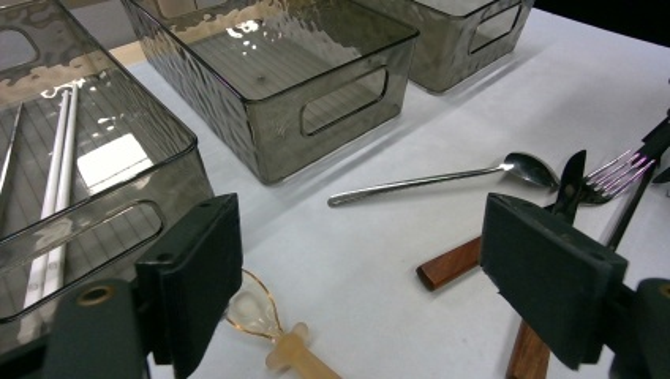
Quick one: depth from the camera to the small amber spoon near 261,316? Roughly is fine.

about 19 cm

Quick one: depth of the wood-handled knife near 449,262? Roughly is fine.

about 21 cm

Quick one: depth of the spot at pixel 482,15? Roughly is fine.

about 30 cm

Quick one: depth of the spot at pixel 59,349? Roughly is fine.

about 5 cm

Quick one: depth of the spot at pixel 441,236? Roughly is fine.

about 23 cm

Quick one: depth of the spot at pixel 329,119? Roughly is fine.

about 30 cm

